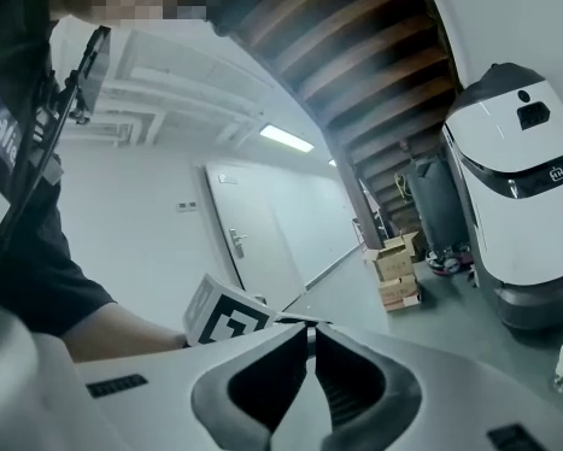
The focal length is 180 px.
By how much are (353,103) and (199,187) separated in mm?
1719

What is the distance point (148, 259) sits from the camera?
1.39 meters

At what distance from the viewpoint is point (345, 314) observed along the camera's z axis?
138.6cm

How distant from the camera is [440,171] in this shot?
3.578 feet

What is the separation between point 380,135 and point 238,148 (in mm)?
1901

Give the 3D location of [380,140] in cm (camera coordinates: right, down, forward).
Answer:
(93.5, -84.4, 151.2)

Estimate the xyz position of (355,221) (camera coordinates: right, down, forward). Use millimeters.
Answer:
(1254, -78, 2938)

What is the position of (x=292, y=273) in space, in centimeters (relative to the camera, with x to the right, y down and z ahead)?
(14.1, 65.9, 245.8)

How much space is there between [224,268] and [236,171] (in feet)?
4.11

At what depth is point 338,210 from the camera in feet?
13.83

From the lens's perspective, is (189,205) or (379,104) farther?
(189,205)

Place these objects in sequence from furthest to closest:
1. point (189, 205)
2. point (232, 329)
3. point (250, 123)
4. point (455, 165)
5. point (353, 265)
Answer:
point (353, 265)
point (250, 123)
point (189, 205)
point (455, 165)
point (232, 329)

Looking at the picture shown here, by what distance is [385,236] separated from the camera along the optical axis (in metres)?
2.45

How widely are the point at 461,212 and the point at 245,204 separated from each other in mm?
2248

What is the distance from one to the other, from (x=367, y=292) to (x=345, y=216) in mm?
3049

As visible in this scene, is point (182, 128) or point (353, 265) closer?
point (182, 128)

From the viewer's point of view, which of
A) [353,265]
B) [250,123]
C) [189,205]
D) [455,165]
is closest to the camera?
[455,165]

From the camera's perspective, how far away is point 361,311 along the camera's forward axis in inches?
51.42

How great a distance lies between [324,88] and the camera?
1.19 m

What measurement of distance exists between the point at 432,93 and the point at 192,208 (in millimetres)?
2439

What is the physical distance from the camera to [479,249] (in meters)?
0.59

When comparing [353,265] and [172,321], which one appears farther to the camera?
[353,265]

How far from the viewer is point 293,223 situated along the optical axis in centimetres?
285.2
